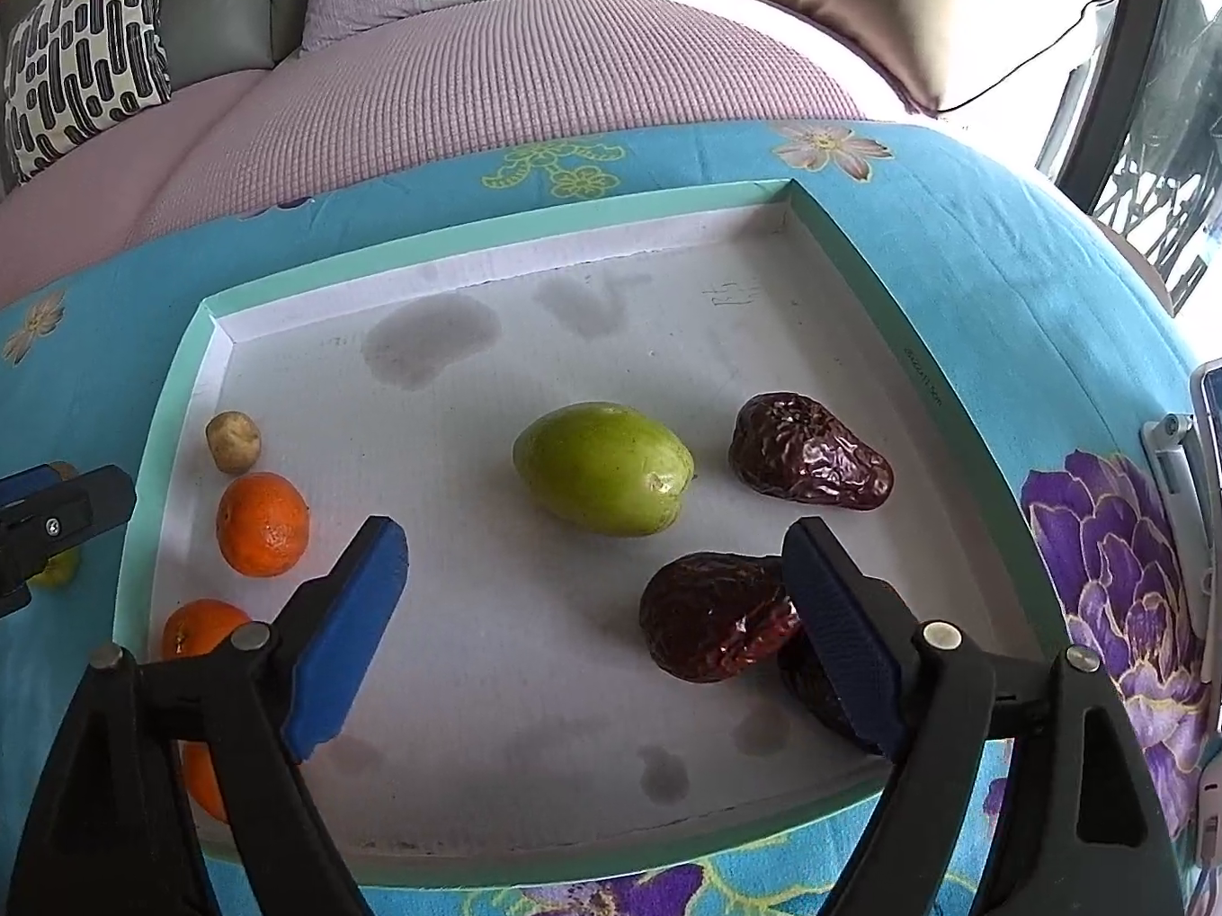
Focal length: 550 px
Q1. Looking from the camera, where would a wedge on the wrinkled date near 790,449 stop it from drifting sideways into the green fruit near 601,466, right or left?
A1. left

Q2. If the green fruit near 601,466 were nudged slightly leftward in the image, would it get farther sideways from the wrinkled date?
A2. yes

